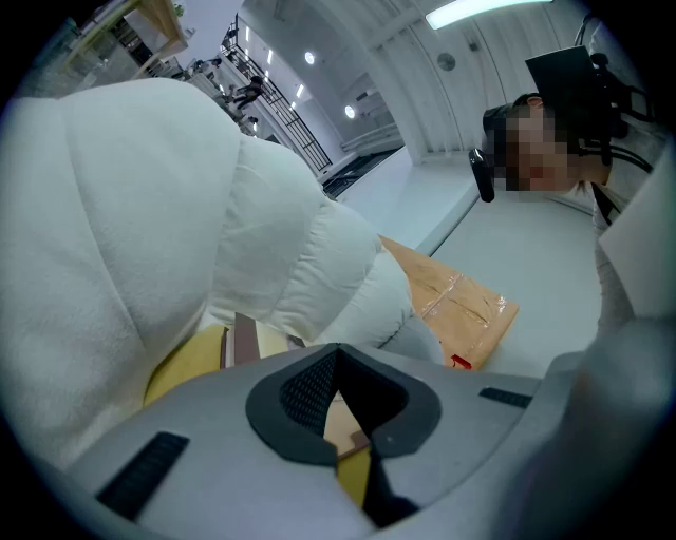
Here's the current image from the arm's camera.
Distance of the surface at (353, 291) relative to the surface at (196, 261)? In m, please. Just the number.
0.301
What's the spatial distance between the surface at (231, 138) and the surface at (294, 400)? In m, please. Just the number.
0.267
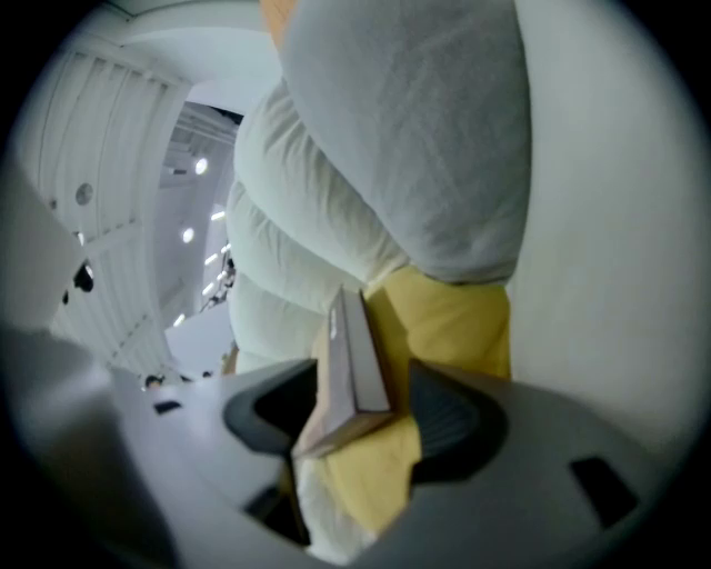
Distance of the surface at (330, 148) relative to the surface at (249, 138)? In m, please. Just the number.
0.154
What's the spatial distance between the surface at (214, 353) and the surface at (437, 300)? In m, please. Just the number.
5.296
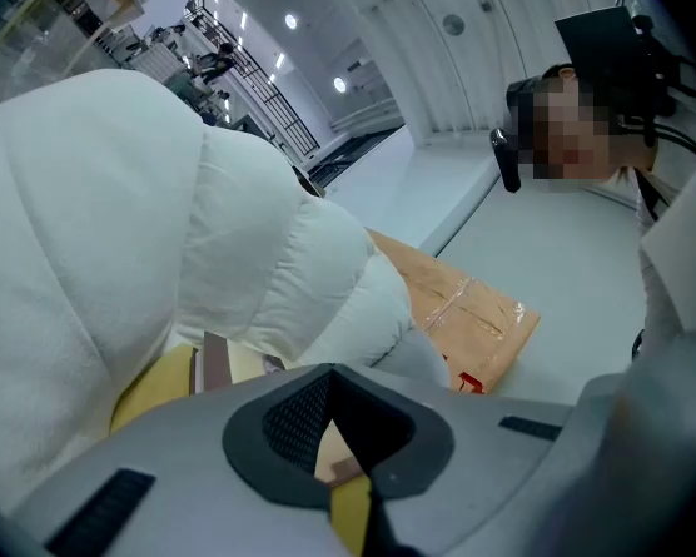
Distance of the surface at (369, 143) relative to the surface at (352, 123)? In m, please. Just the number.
1.635
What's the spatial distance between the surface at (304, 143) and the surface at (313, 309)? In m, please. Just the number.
7.231
